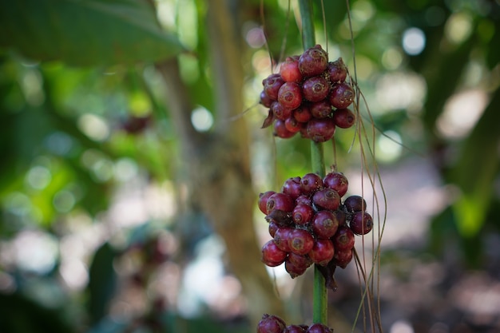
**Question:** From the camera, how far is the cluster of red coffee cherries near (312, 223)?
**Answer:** 28.9 centimeters

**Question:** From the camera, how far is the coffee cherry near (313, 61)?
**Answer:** 29.2 centimeters

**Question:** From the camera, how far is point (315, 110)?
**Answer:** 30.5 centimeters

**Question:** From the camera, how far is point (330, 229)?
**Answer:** 28.4 centimeters

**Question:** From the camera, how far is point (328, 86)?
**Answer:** 29.8 centimeters

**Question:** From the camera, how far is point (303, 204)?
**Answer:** 29.4 centimeters

